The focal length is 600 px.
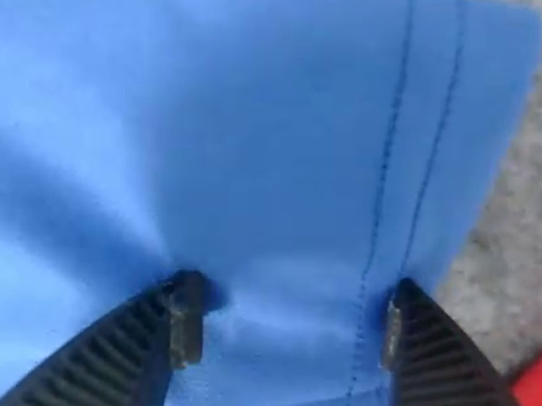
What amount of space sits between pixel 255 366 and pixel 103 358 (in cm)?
3.7

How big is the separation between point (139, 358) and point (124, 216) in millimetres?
25

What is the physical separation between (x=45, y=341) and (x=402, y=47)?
0.09 meters

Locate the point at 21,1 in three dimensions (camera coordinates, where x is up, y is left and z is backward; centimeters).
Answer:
(3.1, 3.8, -9.0)

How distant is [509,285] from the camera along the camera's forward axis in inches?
4.66

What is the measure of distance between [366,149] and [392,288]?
0.03 meters

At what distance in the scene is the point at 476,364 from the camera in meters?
0.10

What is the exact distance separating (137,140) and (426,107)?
48mm

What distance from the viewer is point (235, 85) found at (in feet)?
0.32

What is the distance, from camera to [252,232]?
0.361 ft

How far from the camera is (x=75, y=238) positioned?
10.9cm

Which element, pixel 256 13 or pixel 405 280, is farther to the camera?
pixel 405 280

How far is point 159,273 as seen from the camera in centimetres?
11.4

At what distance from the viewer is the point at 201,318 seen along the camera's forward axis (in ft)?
0.38

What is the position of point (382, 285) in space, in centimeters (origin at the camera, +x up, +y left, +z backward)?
(-1.6, -2.1, -11.6)

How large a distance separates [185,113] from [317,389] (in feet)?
0.22

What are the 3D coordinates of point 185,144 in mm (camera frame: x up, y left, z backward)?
(10, 14, -101)

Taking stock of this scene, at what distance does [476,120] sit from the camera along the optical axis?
10.1cm

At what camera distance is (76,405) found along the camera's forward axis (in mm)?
90

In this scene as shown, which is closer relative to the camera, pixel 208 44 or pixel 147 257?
pixel 208 44
